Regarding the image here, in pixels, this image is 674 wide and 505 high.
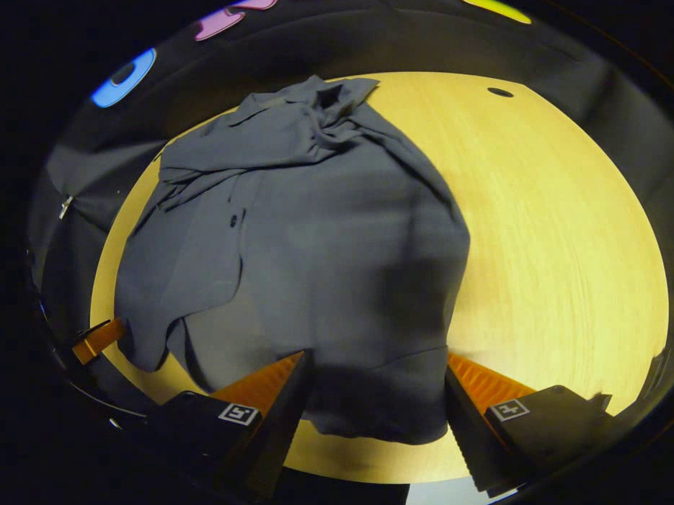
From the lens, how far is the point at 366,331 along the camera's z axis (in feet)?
0.473

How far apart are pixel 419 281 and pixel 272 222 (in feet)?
0.474

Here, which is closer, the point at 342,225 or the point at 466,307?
the point at 466,307

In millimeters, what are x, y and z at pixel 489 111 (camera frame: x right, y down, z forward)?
(222, -252, 230)

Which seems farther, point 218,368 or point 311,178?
point 311,178

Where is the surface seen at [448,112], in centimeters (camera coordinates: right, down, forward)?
(15.1, -23.5, 24.6)

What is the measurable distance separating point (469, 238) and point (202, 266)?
25.3 centimetres

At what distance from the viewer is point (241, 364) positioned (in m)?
0.156

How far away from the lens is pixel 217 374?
15.6 centimetres

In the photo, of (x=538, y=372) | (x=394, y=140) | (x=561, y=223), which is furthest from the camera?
(x=394, y=140)

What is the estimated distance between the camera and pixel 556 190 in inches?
5.90

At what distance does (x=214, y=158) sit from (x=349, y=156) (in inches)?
7.90

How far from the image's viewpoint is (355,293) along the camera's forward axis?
6.32 inches

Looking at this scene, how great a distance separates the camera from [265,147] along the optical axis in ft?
0.891

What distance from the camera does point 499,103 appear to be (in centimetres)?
23.5

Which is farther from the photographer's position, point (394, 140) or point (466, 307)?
point (394, 140)

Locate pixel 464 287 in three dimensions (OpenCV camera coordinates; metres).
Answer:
(0.091, 0.029, 0.146)

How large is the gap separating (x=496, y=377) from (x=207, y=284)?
244 mm

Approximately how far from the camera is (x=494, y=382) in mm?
77

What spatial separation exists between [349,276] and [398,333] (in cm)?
5.9

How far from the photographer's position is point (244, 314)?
176mm

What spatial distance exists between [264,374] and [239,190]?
0.225m

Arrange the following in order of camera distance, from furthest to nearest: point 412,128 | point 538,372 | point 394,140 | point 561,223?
1. point 412,128
2. point 394,140
3. point 561,223
4. point 538,372
